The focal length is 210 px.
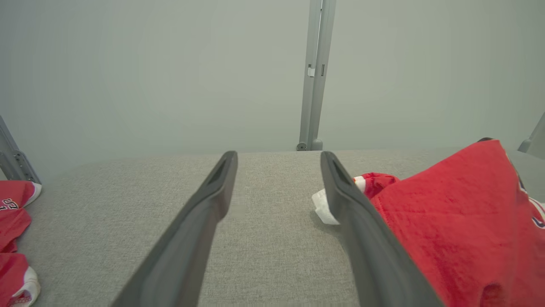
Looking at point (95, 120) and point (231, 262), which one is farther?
point (95, 120)

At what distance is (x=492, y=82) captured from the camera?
2.264 feet

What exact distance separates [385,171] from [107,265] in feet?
1.324

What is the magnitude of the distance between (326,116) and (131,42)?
62.0 cm

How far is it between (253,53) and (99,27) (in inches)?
16.20

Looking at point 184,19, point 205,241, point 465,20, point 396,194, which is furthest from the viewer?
point 465,20

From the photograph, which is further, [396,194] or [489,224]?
[396,194]

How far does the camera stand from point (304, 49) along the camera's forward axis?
59.9cm

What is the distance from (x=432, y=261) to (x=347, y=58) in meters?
0.605

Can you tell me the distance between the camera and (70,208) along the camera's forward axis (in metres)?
0.274

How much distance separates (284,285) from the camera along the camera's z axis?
19.0cm

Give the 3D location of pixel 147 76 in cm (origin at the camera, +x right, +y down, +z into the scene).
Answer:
(-36.4, -20.4, 59.3)

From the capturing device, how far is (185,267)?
57 millimetres

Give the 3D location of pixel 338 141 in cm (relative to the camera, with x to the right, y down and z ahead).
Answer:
(24.1, -2.1, 76.5)

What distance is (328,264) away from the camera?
208 millimetres

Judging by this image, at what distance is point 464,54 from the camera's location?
0.642 m

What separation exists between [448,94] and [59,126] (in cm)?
130.0

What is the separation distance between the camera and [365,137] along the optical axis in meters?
0.765

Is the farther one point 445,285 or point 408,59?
point 408,59

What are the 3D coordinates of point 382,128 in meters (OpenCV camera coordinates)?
(0.400, -0.069, 0.750)

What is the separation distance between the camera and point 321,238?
234 millimetres

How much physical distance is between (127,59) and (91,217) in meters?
0.488

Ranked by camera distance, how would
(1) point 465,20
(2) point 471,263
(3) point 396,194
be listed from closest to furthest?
1. (2) point 471,263
2. (3) point 396,194
3. (1) point 465,20
